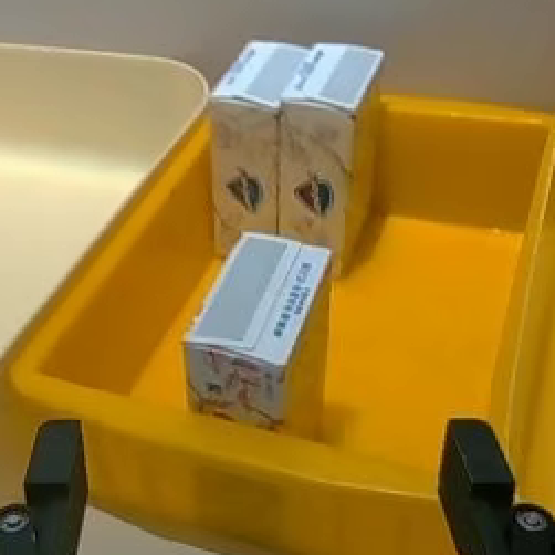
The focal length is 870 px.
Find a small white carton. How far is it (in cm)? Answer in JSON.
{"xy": [255, 346], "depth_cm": 27.7}
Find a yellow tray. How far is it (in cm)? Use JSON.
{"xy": [337, 509], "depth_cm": 29.5}
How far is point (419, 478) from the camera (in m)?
0.271
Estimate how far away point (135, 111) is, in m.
0.524
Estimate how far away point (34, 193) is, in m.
0.548
